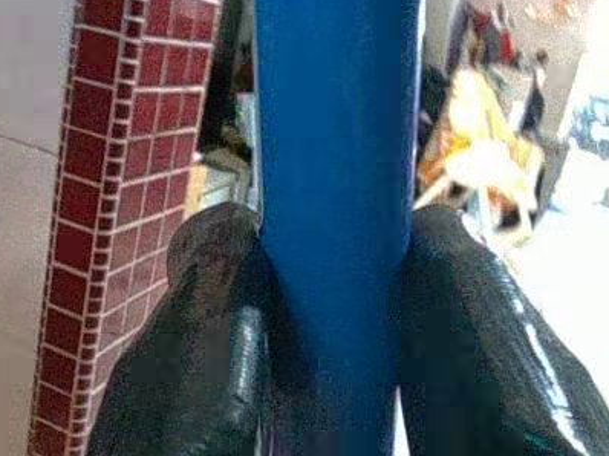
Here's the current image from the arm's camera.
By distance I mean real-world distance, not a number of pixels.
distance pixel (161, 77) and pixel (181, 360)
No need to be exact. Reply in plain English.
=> I get 24 inches.
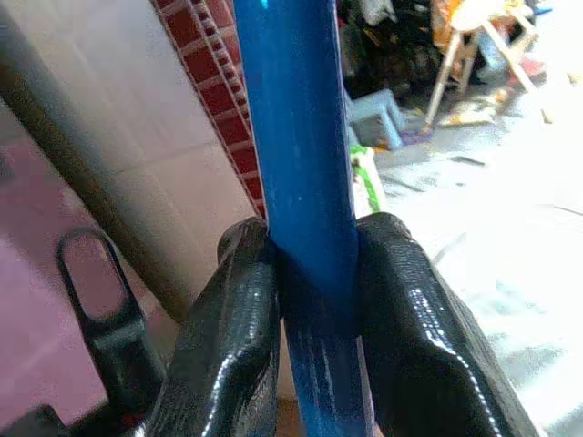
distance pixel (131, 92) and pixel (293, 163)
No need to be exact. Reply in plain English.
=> I get 25 inches.
